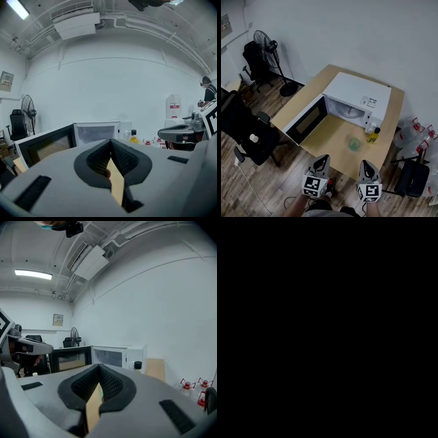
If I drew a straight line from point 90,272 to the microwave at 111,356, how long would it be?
Approximately 203 cm.
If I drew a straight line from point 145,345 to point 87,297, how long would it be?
Approximately 218 cm.
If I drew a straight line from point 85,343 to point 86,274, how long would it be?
Approximately 203 cm.
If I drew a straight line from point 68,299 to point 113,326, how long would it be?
Approximately 286 cm.
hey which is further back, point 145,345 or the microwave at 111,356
The microwave at 111,356.
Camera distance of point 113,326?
Approximately 122 cm.
